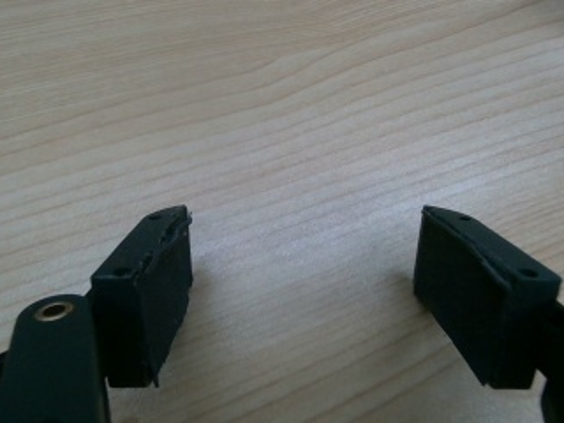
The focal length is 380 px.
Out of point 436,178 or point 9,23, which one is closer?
point 436,178

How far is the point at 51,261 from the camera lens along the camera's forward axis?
0.11 metres

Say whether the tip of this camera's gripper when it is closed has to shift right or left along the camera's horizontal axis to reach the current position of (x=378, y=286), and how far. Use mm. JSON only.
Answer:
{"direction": "right", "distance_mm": 22}

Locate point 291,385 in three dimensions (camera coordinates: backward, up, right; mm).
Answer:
(-96, -44, 2)

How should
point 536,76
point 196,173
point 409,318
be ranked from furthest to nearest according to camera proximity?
point 536,76, point 196,173, point 409,318

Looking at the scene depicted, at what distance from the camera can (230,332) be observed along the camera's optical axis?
0.335ft

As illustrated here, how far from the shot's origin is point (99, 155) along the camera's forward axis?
12.9 centimetres

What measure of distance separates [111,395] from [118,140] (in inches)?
3.29

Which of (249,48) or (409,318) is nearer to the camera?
(409,318)

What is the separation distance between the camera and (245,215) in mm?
119

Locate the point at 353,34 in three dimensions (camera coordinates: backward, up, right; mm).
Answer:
(-163, 75, 30)

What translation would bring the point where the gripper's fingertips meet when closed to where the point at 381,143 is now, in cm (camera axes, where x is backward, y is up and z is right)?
(-2.1, 3.1, 3.0)

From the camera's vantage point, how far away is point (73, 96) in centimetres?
14.2

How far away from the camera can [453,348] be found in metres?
0.10

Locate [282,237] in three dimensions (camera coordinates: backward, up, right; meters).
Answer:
(-0.116, -0.008, 0.000)

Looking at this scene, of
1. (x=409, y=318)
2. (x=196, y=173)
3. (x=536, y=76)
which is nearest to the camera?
(x=409, y=318)

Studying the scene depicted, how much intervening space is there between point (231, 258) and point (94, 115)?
3.05 inches

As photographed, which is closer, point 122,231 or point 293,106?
point 122,231

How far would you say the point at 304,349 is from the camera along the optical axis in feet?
0.33

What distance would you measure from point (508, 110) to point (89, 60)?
0.16 m

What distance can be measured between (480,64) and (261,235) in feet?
0.38

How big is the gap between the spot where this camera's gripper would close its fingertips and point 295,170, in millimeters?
26

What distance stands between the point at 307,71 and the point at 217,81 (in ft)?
0.12

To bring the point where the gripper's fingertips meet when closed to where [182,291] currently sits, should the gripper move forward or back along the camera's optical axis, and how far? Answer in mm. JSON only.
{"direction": "back", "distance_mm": 23}

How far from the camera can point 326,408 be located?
0.09 metres

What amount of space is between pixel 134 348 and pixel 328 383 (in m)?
0.05

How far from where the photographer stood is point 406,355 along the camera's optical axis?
3.96 inches
